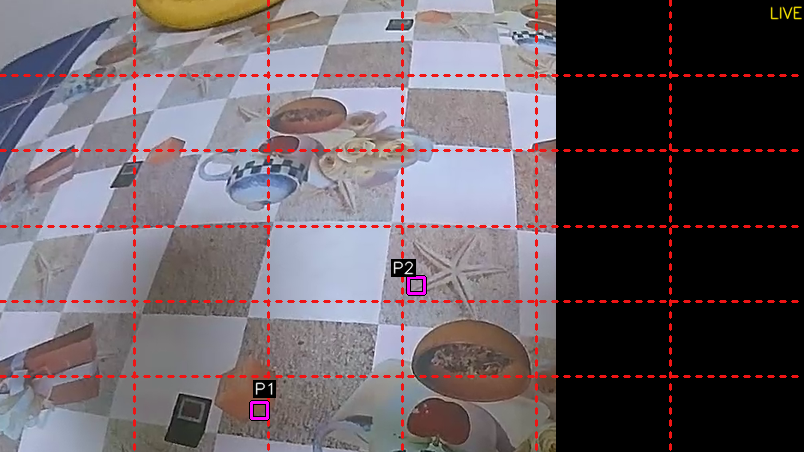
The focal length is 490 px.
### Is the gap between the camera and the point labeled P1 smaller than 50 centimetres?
Yes.

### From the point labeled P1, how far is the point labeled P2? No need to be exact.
About 9 centimetres.

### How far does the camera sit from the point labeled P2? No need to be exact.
About 23 centimetres.

